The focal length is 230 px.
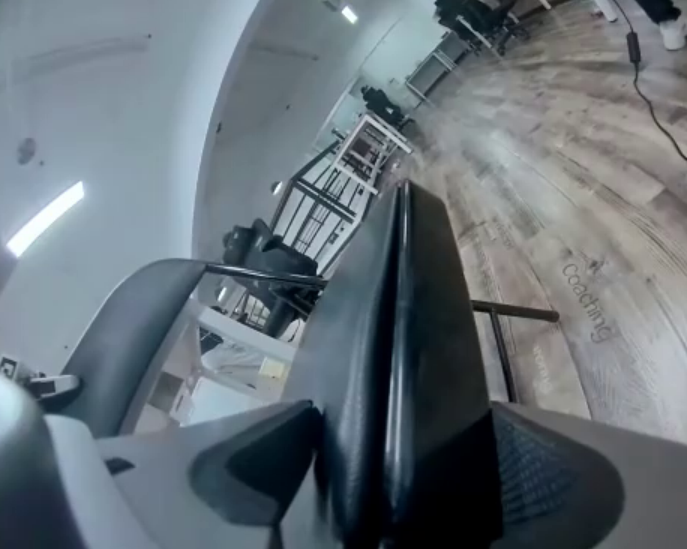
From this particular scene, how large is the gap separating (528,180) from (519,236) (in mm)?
274

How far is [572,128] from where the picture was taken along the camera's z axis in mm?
531

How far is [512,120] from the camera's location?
0.925 metres

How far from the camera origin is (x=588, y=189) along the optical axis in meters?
0.405

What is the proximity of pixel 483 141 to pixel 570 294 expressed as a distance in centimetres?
114.7

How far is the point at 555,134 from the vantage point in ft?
1.970

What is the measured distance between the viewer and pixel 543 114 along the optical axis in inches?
28.08

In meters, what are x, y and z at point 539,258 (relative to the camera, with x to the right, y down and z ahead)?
(0.526, -0.056, 0.477)

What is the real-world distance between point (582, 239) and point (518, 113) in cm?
104.9

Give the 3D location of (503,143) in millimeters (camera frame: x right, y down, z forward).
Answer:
(771, -698, 897)

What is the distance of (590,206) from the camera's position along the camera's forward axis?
38.6cm

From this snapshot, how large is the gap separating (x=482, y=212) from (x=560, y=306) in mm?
542

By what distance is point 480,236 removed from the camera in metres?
0.732

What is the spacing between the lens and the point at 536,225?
532 millimetres

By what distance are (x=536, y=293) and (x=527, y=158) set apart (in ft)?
2.132

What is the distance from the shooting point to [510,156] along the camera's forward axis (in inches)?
31.45

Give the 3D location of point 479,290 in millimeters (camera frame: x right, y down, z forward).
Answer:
(415, 43, 613)
